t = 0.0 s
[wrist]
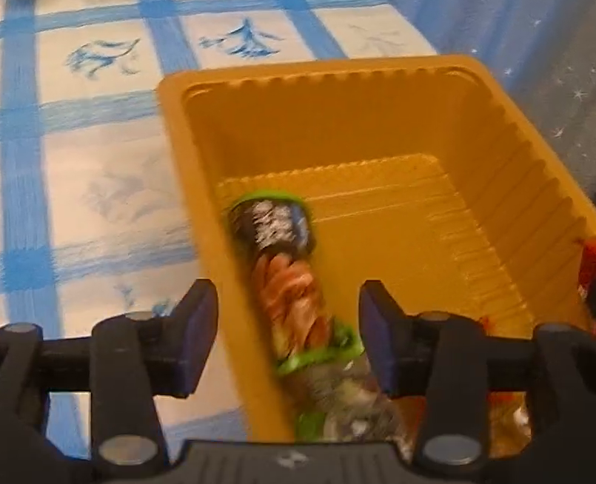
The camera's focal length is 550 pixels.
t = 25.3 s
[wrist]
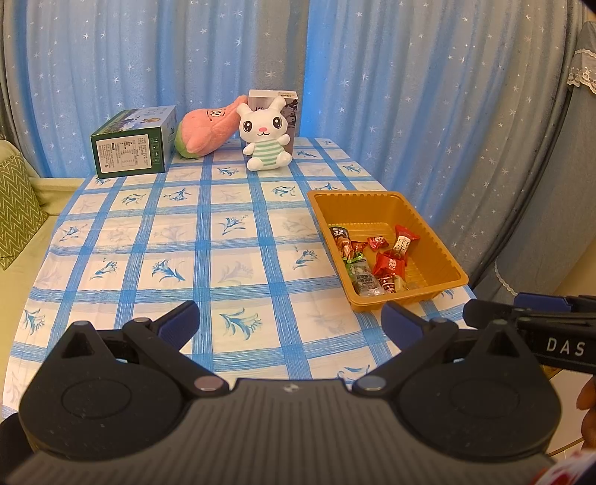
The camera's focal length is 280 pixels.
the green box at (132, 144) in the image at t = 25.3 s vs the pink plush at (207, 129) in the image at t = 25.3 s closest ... green box
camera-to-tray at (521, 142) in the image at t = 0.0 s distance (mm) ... 316
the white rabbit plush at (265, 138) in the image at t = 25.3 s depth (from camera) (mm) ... 674
